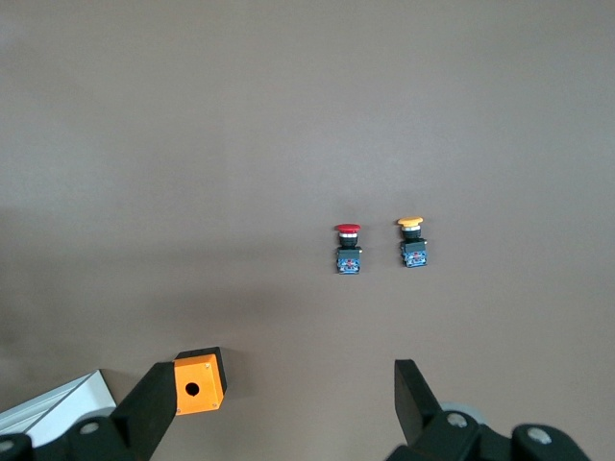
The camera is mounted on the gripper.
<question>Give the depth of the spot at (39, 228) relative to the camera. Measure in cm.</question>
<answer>61.2 cm</answer>
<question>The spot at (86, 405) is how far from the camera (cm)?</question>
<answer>56.6 cm</answer>
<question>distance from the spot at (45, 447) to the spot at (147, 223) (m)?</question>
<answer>0.549 m</answer>
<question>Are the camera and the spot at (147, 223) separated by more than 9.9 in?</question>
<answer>Yes</answer>
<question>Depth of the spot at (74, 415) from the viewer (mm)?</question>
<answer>535 mm</answer>
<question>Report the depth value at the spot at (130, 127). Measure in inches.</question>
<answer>23.5 in</answer>
